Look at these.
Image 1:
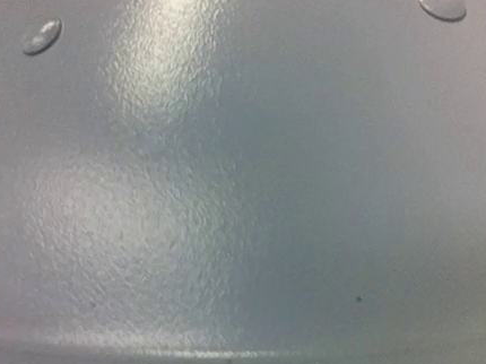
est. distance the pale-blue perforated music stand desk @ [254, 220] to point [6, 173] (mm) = 57
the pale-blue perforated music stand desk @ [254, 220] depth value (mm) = 69
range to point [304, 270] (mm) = 65
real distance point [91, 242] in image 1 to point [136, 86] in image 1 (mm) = 34
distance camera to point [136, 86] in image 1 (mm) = 81
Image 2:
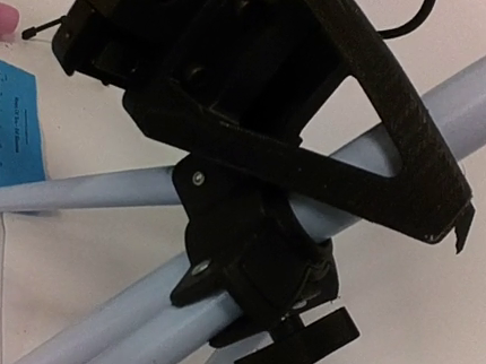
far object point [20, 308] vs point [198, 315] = point [20, 308]
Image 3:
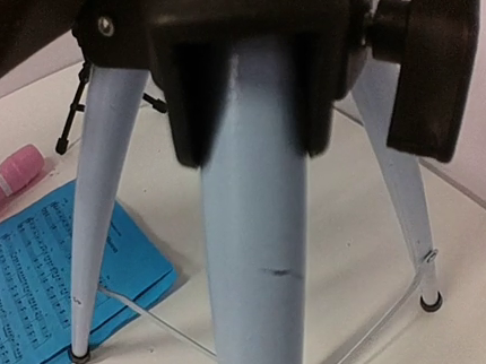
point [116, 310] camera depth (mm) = 323
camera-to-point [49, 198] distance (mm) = 443
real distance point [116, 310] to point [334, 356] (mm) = 193
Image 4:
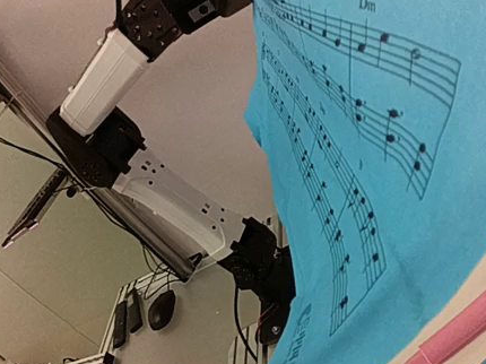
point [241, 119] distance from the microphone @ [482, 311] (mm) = 495
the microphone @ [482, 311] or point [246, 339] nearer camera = microphone @ [482, 311]
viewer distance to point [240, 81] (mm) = 649
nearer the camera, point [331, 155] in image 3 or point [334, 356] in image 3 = point [334, 356] in image 3
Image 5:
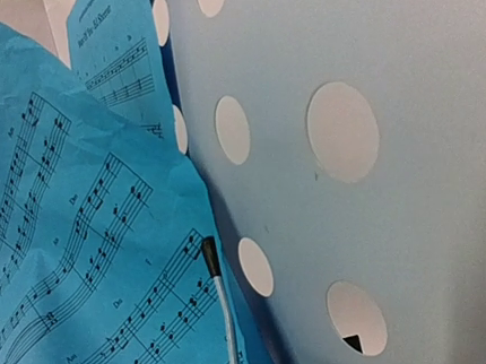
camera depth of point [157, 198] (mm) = 142
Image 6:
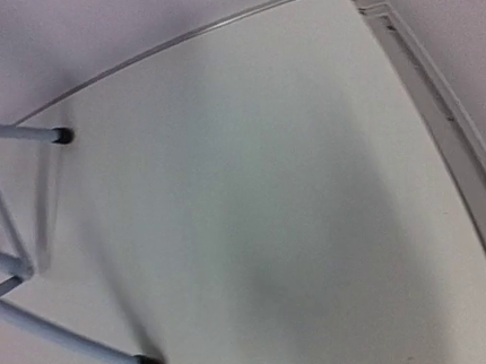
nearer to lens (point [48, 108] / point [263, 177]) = point [263, 177]
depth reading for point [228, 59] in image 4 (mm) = 628
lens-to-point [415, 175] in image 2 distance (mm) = 74
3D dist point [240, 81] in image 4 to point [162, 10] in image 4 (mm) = 342
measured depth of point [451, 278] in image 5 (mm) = 57
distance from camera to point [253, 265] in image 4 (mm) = 560
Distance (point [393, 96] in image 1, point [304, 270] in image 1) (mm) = 40
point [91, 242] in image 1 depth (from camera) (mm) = 72
